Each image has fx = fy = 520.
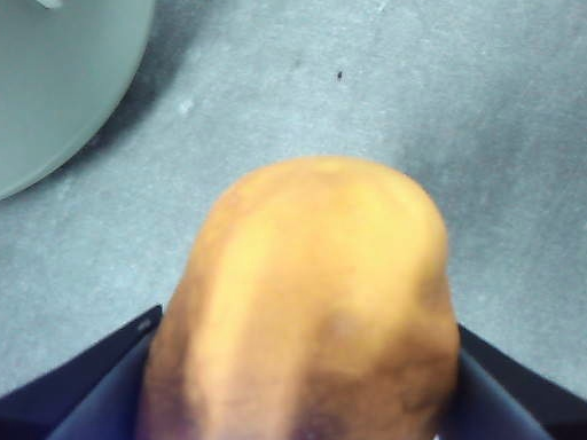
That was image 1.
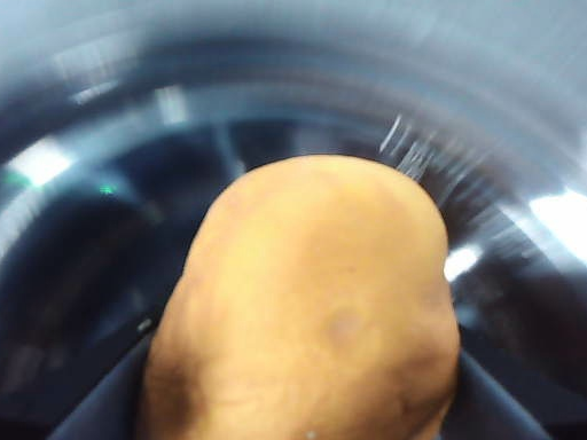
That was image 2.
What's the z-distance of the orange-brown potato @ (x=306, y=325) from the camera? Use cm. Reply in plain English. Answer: The depth at the orange-brown potato @ (x=306, y=325) is 9.1 cm.
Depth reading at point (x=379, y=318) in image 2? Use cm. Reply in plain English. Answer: Point (x=379, y=318) in image 2 appears at a camera distance of 9.4 cm.
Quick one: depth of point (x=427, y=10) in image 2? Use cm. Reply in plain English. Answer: Along the camera's viewing axis, point (x=427, y=10) in image 2 is 31.2 cm out.
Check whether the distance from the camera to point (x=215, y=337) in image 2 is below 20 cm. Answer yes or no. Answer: Yes.
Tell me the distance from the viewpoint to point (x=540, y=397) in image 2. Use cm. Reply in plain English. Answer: Point (x=540, y=397) in image 2 lies at roughly 9.5 cm from the camera.
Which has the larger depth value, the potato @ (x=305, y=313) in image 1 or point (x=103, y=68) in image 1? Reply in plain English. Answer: Between the potato @ (x=305, y=313) in image 1 and point (x=103, y=68) in image 1, the object deeper in the scene is point (x=103, y=68) in image 1.
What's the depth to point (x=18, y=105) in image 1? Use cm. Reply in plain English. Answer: The distance from the camera to point (x=18, y=105) in image 1 is 21.2 cm.
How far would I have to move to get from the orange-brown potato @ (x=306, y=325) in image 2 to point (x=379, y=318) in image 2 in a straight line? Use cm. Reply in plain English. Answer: A string stretched from the orange-brown potato @ (x=306, y=325) in image 2 to point (x=379, y=318) in image 2 would measure 1.3 cm.
